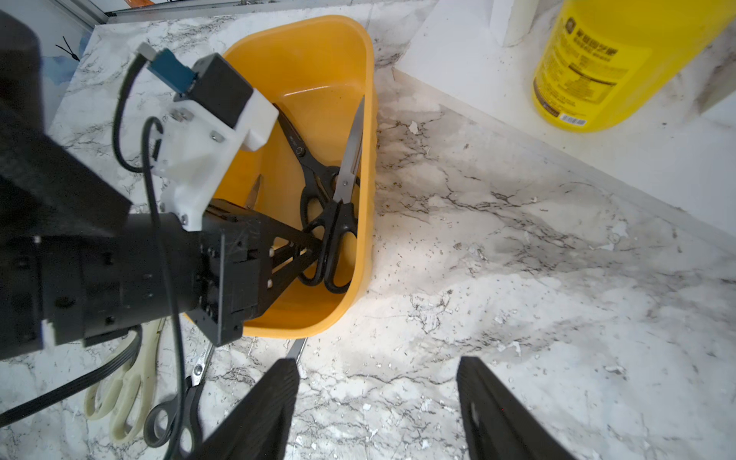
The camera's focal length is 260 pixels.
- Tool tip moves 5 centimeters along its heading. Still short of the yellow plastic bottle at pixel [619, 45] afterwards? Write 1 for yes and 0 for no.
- 1
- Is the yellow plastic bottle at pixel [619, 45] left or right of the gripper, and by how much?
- 12.2 centimeters right.
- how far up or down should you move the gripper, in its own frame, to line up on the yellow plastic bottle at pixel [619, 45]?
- 10.7 centimeters up.
